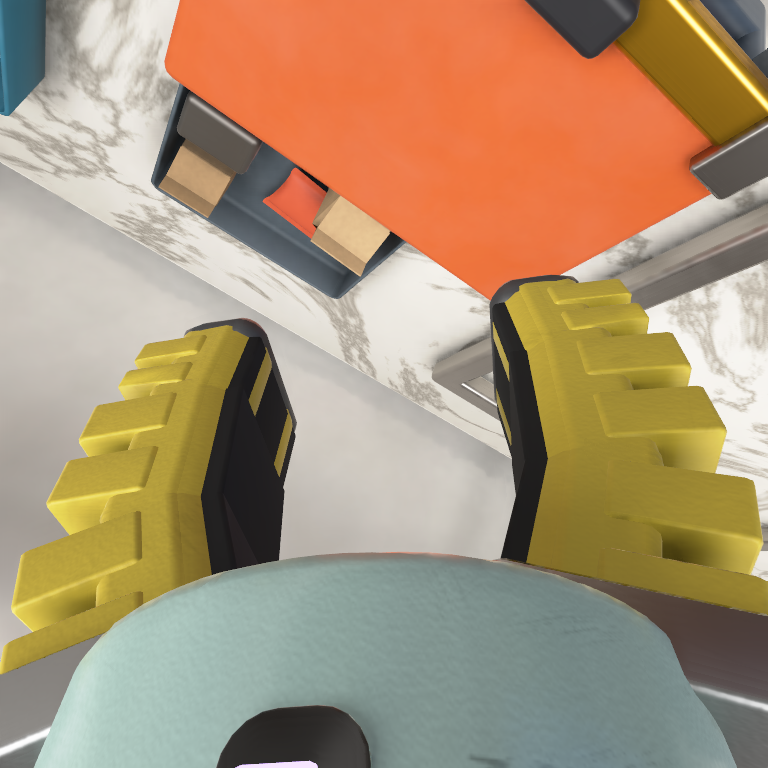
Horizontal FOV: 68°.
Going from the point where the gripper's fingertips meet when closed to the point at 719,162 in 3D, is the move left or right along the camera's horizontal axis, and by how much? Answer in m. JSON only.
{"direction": "right", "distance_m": 0.149}

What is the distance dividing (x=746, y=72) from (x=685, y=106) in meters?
0.02

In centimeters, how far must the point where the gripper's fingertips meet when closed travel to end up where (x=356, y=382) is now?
81.2

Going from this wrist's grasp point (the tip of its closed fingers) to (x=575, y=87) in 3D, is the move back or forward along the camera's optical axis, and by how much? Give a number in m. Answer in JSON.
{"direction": "forward", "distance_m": 0.135}

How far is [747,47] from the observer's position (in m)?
0.29

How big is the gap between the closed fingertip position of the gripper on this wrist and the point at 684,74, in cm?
21.0

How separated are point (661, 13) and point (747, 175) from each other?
0.276 ft

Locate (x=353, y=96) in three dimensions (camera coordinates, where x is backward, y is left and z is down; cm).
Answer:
(-29.2, 1.6, -14.8)

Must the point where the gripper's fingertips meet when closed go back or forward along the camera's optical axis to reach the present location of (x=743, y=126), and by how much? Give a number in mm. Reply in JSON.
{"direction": "forward", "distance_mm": 124}

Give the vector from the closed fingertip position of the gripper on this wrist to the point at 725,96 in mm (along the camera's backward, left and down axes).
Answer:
(-116, -140, -119)

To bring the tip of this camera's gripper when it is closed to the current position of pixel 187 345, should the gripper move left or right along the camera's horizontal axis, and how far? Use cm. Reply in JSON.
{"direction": "left", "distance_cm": 3.9}

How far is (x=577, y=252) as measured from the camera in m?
0.34

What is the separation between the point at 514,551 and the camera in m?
0.07

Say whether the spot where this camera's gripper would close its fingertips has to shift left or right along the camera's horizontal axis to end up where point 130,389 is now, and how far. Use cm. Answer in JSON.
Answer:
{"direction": "left", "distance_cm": 4.7}

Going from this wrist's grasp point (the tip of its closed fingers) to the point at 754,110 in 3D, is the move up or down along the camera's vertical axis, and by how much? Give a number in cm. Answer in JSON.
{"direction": "up", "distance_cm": 11.4}

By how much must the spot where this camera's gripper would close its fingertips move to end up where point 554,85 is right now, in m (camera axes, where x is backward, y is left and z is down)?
(-0.137, -0.076, -0.135)

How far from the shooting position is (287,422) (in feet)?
0.42

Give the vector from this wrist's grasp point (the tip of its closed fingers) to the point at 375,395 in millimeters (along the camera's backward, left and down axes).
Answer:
(-823, 14, 18)

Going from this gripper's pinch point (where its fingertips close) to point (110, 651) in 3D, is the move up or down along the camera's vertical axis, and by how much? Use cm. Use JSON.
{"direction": "down", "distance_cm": 2.2}

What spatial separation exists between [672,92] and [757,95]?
0.104ft
